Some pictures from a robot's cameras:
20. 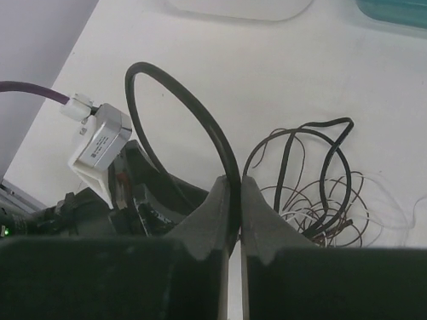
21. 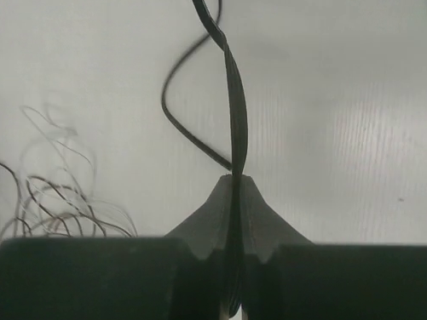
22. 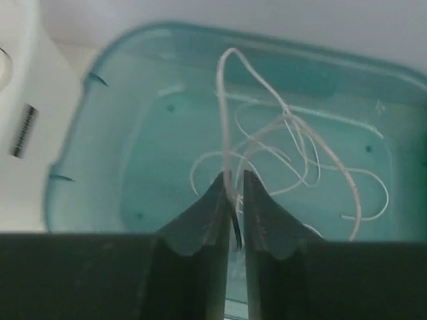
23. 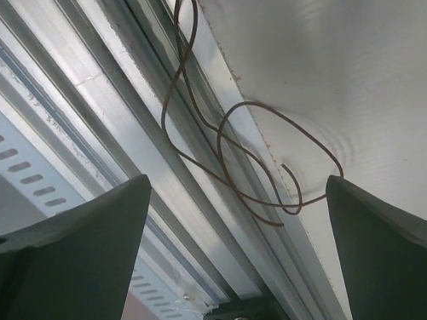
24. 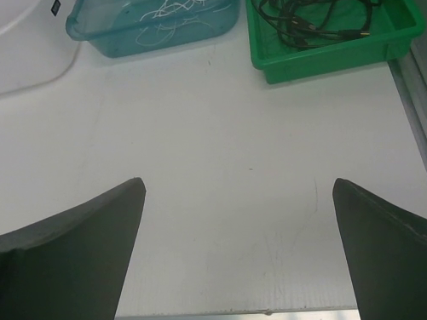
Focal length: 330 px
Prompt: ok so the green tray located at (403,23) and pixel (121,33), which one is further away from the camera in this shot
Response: pixel (121,33)

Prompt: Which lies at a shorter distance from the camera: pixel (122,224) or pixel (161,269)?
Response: pixel (122,224)

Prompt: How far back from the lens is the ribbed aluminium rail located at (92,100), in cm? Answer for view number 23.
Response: 18.1

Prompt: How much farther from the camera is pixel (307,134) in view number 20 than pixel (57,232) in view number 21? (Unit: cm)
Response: 8.4

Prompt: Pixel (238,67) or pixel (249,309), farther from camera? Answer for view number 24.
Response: pixel (238,67)

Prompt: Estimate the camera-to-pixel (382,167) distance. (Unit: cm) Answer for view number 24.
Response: 41.3

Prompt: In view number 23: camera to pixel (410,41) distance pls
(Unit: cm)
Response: 14.1

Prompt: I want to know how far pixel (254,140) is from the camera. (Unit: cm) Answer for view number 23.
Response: 18.7

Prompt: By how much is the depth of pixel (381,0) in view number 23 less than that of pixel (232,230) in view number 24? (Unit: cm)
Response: 30.3

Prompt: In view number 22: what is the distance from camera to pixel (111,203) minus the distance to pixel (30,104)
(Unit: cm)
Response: 8.3

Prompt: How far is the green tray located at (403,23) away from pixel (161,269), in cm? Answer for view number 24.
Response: 50.0

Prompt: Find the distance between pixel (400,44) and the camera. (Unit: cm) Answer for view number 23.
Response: 14.3

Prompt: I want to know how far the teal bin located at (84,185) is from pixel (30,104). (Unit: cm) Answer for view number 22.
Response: 8.5

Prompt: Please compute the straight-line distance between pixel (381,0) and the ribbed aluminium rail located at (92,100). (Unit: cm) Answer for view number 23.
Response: 14.8

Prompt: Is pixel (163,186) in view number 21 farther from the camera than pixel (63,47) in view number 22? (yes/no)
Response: no

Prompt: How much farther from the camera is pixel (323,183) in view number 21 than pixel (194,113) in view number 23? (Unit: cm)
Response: 11.0

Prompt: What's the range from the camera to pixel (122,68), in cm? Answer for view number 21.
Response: 33.5

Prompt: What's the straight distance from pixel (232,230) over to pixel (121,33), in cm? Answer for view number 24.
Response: 42.2

